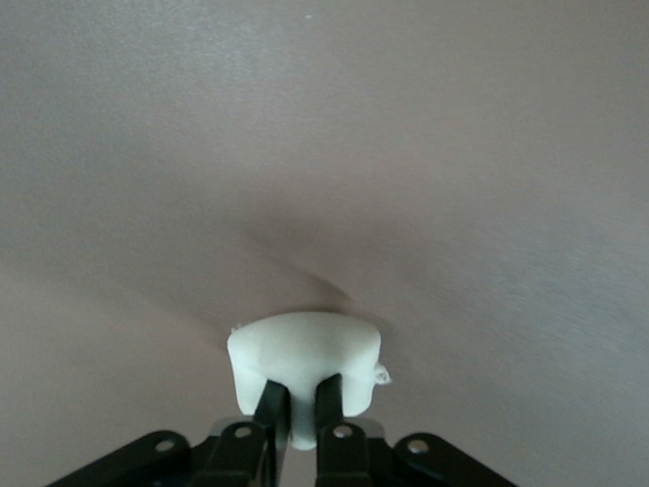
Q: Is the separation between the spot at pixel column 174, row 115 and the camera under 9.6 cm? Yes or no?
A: No
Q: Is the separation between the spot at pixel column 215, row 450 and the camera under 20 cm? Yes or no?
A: Yes
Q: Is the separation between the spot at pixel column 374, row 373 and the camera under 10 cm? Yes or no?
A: No
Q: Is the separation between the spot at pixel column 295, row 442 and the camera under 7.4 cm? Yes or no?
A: No
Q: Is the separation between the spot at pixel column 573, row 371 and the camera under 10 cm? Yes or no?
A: No
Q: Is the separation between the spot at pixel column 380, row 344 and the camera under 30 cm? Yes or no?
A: Yes
